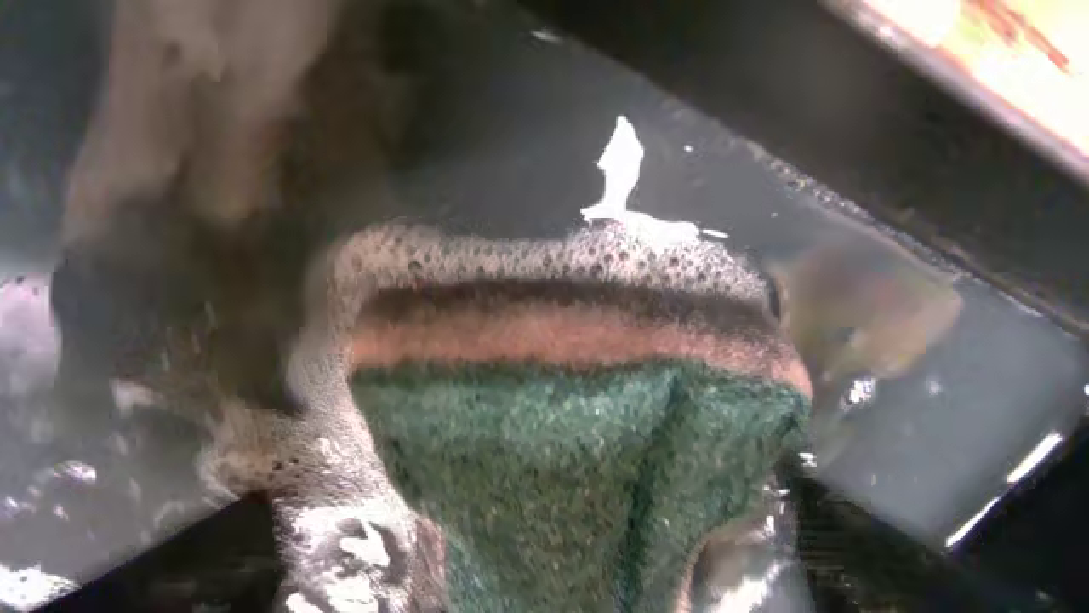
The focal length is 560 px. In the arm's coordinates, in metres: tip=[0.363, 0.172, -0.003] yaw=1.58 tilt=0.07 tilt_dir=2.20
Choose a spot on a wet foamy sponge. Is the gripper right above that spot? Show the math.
Wet foamy sponge: at (570, 445)
Spot straight below the gripper: (541, 504)
Error right in the image ≈ 0.003 m
Error up in the image ≈ 0.026 m
Image right, in the arm's axes = (cos(yaw), sin(yaw)) = (cos(1.58), sin(1.58)) = (-0.009, 1.000)
Image up, in the arm's axes = (-sin(yaw), cos(yaw)) = (-1.000, -0.009)
Move = error right × image right + error up × image up = 0.003 × (-0.009, 1.000) + 0.026 × (-1.000, -0.009) = (-0.026, 0.003) m
Target = tip + move = (0.363, 0.172) + (-0.026, 0.003) = (0.337, 0.175) m
Distance to move = √((-0.026)² + 0.003²) = 0.026 m
Lined up (within 0.02 m)? 0.026 ≥ 0.02, so no
